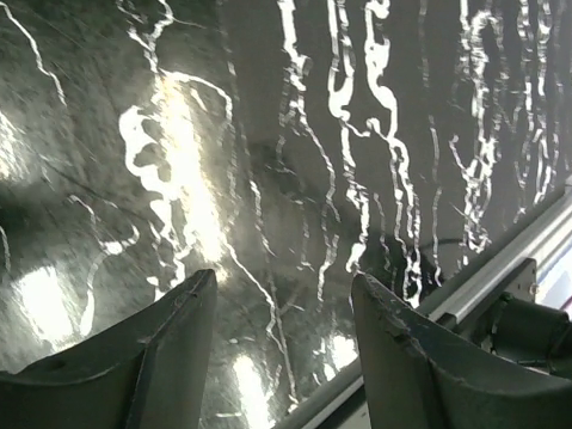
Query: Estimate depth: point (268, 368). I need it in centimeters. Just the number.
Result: 27.6
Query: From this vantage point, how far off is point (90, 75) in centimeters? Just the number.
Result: 18.5
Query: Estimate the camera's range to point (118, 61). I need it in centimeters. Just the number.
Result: 19.2
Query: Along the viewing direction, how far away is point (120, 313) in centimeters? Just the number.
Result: 20.7
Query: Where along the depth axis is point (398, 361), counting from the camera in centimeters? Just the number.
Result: 9.2
